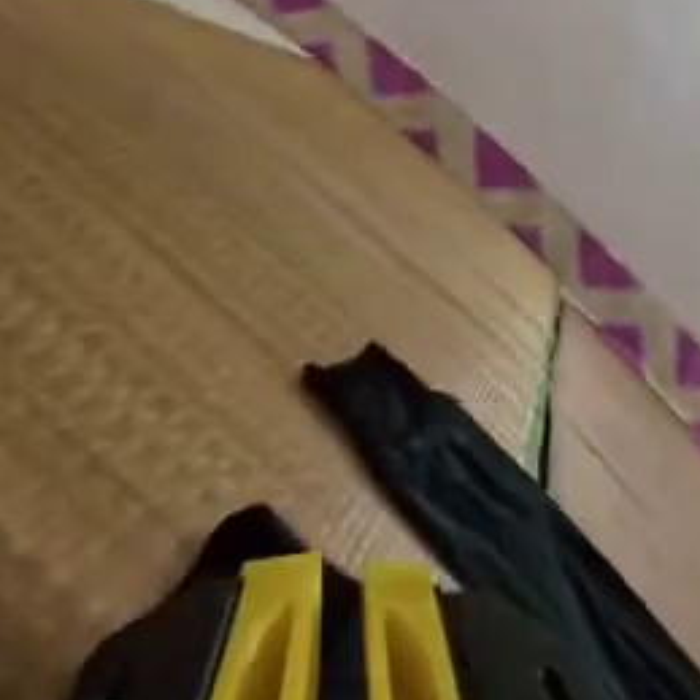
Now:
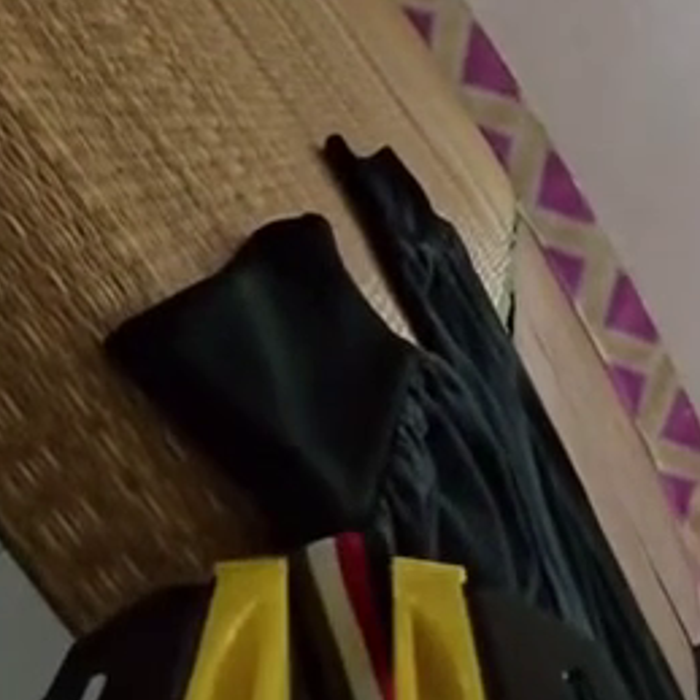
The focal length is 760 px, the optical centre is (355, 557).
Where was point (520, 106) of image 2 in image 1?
[541, 196]
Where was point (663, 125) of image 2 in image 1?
[682, 175]
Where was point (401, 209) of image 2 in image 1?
[387, 409]
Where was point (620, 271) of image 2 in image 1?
[679, 329]
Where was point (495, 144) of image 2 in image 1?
[527, 238]
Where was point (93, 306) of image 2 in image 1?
[75, 665]
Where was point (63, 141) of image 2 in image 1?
[27, 521]
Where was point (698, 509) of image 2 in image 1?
out of view
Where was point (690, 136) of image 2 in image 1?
out of view
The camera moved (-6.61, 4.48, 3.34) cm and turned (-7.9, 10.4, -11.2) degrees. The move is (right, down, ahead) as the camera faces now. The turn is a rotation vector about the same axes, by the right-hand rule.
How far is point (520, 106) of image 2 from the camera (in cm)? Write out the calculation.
Same point in image 1: (541, 196)
Lens distortion: too large to triangulate
Estimated depth ≈ 180.3 cm
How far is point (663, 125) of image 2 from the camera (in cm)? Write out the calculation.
Same point in image 1: (682, 175)
Lens distortion: too large to triangulate
Estimated depth ≈ 175.5 cm
